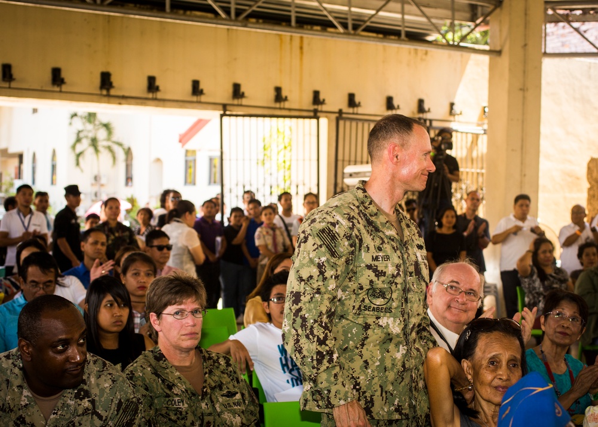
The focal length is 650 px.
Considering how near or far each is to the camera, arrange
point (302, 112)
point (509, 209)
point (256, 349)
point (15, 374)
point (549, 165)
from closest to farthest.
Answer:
point (15, 374), point (256, 349), point (509, 209), point (302, 112), point (549, 165)

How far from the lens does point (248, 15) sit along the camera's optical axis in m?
9.69

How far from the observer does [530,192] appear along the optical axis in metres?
8.19

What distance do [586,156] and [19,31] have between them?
10405 millimetres

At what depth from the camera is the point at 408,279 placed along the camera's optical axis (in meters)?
2.15

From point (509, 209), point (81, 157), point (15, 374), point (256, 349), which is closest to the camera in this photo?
point (15, 374)

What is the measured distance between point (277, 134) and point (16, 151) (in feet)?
63.8

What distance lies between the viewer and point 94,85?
8641 mm

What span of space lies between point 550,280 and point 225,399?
14.4 ft

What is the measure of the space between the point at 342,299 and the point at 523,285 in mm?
4632

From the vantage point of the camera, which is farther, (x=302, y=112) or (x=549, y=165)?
(x=549, y=165)

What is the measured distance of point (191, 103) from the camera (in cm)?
924

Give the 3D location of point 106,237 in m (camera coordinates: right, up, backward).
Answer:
(-1.64, -0.21, -5.55)

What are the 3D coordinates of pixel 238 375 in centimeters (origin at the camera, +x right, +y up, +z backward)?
(-25, -68, -274)

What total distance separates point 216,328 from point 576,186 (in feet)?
35.6

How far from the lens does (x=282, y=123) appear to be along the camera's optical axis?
34.7 ft

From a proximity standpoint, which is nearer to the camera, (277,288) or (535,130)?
(277,288)

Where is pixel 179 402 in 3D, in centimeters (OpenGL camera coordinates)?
(-46, -72, -248)

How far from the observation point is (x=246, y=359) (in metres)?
3.18

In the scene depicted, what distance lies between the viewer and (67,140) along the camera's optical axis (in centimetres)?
2216

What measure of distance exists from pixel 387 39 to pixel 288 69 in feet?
7.81

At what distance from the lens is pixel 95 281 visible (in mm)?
3266

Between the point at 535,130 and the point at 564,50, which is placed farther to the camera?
the point at 564,50
